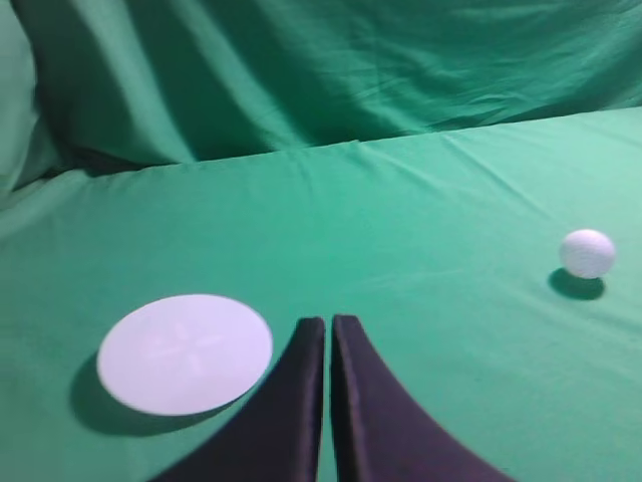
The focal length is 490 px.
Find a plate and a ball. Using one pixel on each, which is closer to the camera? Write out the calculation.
Plate: pixel (186, 351), depth ≈ 35.4 cm
Ball: pixel (587, 252), depth ≈ 39.5 cm
Comparison: 35.4 < 39.5
Closer: plate
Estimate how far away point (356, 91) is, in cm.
74.5
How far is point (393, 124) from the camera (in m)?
0.78
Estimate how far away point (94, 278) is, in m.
0.45
